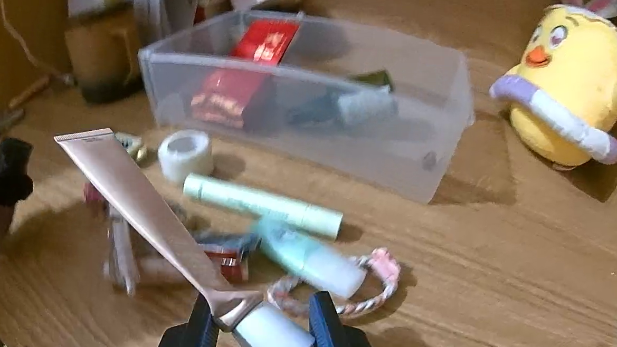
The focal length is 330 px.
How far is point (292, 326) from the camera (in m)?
0.102
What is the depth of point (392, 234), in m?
0.196
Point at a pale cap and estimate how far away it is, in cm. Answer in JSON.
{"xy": [347, 106], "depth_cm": 19.2}
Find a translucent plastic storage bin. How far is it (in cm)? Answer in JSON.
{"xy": [436, 145], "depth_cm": 17.7}
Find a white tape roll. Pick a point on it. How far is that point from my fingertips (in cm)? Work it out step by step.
Where the fingertips would meet: pixel (263, 310), depth ≈ 12.9 cm
White tape roll: pixel (186, 153), depth ≈ 23.9 cm
Ahead = object depth − fingertip depth = 23.9 − 12.9 = 11.0 cm
Right of the fingertips ≈ -5.8 cm
Down from the fingertips ≈ -8.8 cm
Distance = √(ahead² + right² + down²) = √(11.0² + (-5.8)² + (-8.8)²) = 15.2 cm
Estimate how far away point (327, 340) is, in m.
0.087
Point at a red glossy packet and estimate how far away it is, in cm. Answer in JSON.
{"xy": [246, 82], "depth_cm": 21.6}
